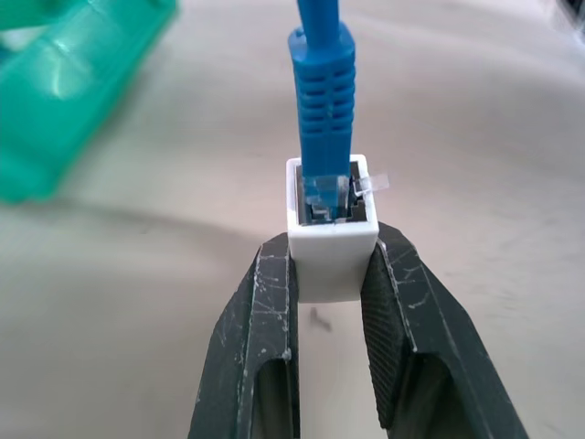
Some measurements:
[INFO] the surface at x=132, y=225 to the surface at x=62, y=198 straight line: 0.029 metres
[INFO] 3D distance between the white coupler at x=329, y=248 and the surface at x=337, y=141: 0.023 metres
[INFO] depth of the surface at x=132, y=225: 0.128 metres
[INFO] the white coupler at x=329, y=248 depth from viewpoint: 0.077 metres
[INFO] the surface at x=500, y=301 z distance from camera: 0.126 metres
